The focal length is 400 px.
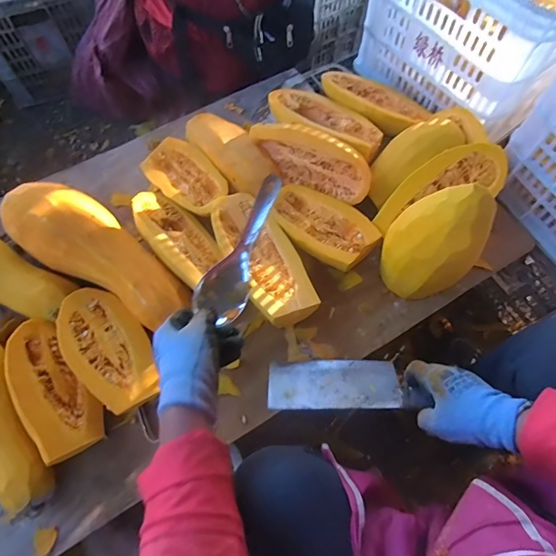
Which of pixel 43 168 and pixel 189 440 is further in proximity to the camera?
pixel 43 168

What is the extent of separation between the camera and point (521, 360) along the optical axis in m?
0.54

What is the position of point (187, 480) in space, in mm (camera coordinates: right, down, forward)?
(-79, 175, 348)

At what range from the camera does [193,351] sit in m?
0.42

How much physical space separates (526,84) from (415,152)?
210 millimetres

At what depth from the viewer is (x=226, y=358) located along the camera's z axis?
1.523 ft

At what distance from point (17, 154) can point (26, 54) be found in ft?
0.89

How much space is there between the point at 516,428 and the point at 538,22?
21.13 inches

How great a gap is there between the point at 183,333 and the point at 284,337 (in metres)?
0.25

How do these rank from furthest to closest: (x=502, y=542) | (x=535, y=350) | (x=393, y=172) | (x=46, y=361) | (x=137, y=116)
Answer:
1. (x=137, y=116)
2. (x=393, y=172)
3. (x=46, y=361)
4. (x=535, y=350)
5. (x=502, y=542)

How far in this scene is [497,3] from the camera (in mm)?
579

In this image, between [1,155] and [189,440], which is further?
[1,155]

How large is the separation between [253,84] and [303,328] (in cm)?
55.3

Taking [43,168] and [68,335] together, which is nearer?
[68,335]

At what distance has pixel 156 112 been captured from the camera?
109.3cm

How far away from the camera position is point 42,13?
3.334 ft

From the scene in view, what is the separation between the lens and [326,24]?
112.2 centimetres

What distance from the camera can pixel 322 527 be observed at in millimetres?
412

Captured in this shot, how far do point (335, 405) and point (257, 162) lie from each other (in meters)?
0.42

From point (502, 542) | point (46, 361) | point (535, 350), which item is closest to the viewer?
point (502, 542)

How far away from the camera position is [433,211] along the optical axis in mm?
514

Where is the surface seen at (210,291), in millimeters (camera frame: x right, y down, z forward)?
(-87, 18, 517)

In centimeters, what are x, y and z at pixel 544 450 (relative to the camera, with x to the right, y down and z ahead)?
(27.2, 17.6, 41.1)
